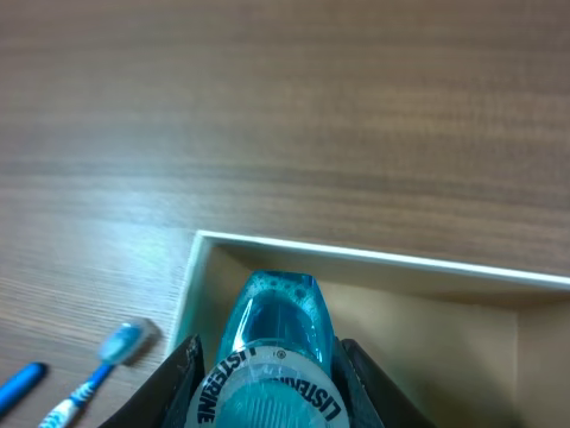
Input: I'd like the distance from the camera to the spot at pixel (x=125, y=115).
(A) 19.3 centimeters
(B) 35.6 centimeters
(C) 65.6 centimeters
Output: B
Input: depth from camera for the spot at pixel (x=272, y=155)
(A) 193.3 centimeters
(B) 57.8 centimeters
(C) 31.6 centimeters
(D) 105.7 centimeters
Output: C
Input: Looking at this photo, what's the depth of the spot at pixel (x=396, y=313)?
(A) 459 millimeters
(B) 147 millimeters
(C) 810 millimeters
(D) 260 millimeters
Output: D
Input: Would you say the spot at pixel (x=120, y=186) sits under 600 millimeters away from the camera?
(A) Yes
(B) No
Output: A
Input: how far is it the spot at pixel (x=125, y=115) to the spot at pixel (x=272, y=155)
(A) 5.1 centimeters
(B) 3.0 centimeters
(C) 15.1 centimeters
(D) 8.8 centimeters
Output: C
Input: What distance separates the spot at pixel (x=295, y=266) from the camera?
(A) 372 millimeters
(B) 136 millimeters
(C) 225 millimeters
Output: C
